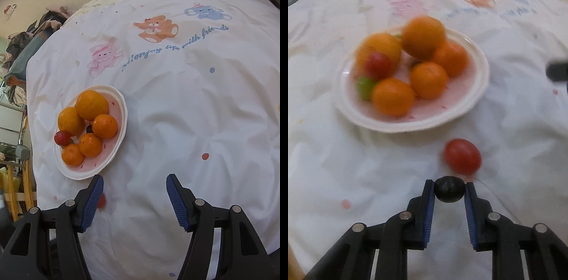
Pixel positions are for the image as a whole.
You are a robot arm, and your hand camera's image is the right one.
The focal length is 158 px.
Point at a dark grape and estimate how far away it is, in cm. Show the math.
Pixel: (449, 192)
Opposite edges: (449, 176), (449, 203)
Size in the image = 203 - 176 = 27 px
Real size ~ 2.0 cm
Distance = focal length * real size / size in the image = 158 * 2.0 / 27 = 11.7 cm
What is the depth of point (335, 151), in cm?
14.5
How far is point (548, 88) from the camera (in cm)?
19.5
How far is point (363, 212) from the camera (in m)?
0.133
